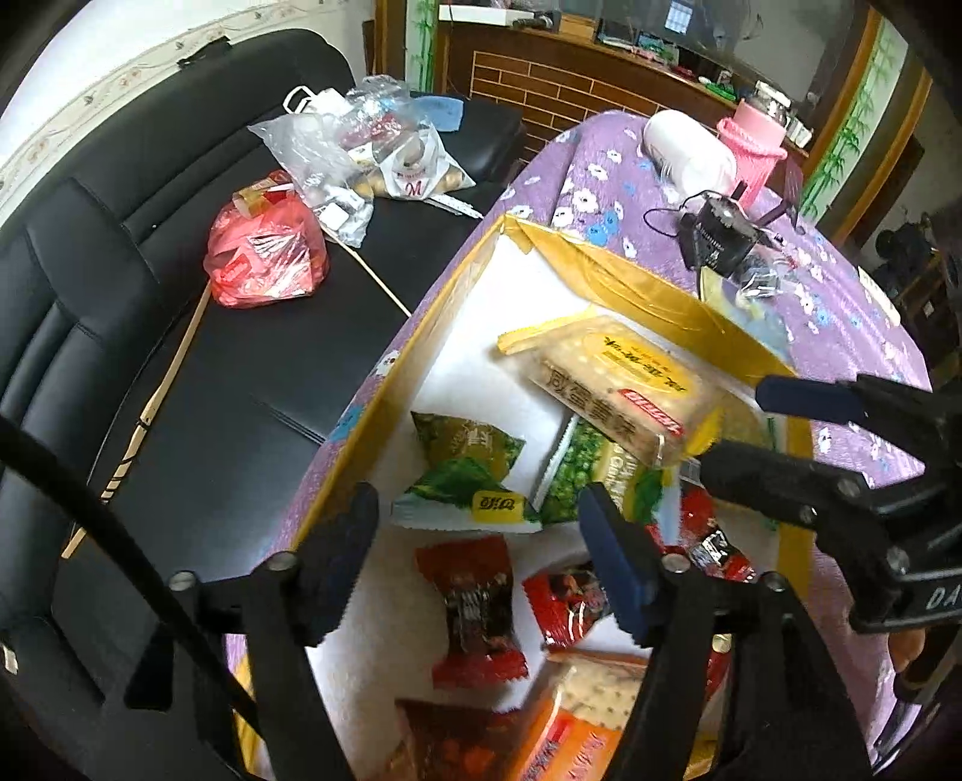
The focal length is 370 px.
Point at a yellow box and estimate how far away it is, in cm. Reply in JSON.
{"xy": [632, 282], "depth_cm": 19.0}
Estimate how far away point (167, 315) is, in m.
0.53
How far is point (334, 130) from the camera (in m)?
0.63
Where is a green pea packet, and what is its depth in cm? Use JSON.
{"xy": [465, 474], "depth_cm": 12.6}
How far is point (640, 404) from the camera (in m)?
0.13
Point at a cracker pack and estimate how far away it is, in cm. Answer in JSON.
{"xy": [608, 384], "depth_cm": 14.1}
